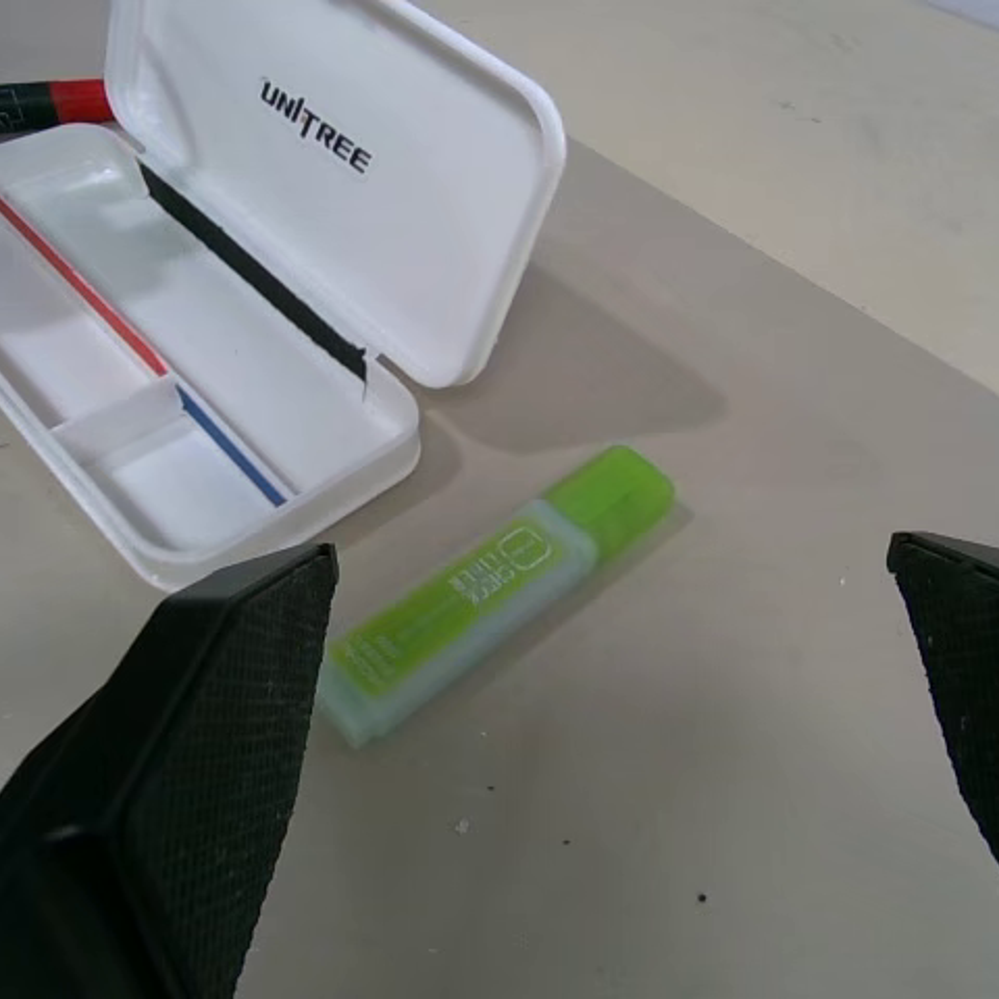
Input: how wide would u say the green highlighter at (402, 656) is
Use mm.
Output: 22 mm
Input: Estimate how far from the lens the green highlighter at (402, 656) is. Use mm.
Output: 183 mm
